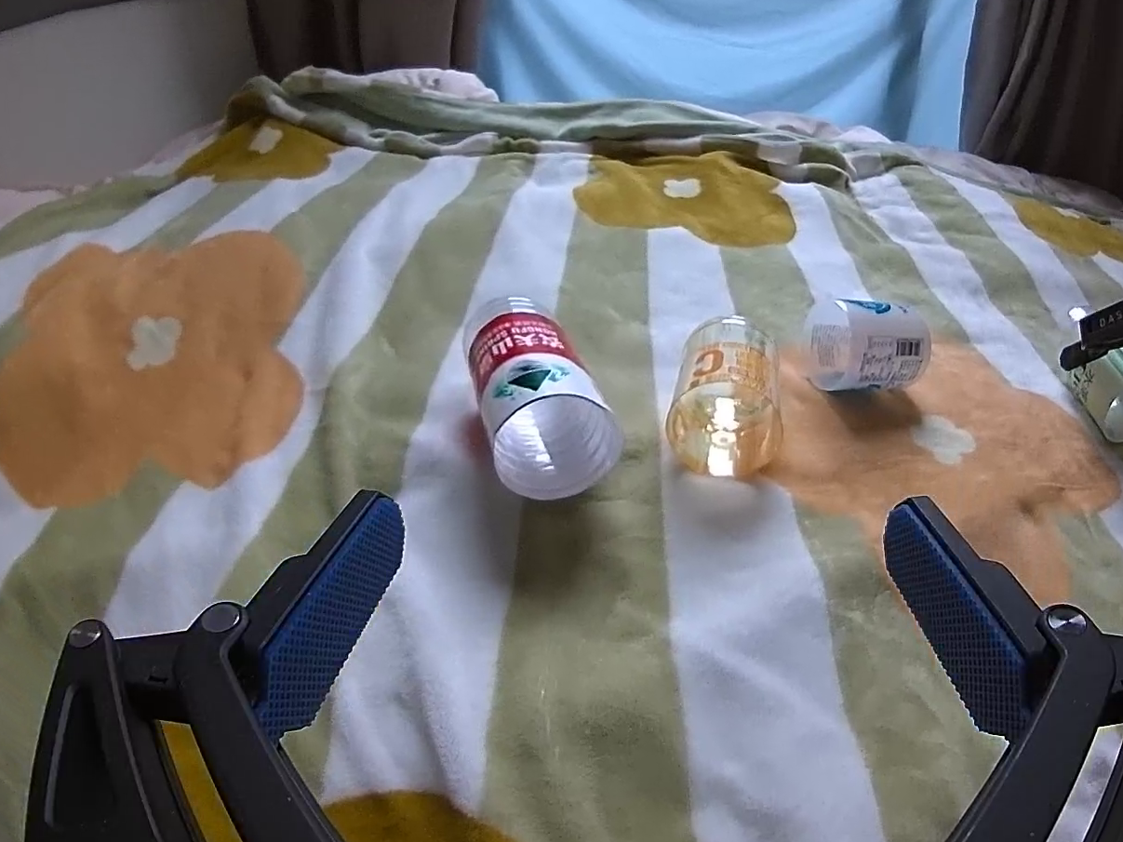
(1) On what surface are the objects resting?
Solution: The objects are resting on a soft, striped blanket with a floral pattern.
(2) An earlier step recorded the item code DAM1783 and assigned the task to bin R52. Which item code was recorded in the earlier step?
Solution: The recorded item code was DAM1783.
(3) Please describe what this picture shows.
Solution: The picture shows two gripper fingers with blue textured pads in front of several clear plastic containers with printed labels, lying on a green-and-white striped blanket decorated with large orange and yellow flowers.
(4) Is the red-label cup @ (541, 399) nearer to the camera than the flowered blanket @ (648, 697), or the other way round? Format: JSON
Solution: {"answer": "flowered blanket"}
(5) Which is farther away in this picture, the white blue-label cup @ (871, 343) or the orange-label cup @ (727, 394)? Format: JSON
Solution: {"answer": "white blue-label cup"}
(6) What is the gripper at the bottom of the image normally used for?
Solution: It is normally used for grasping and holding objects.
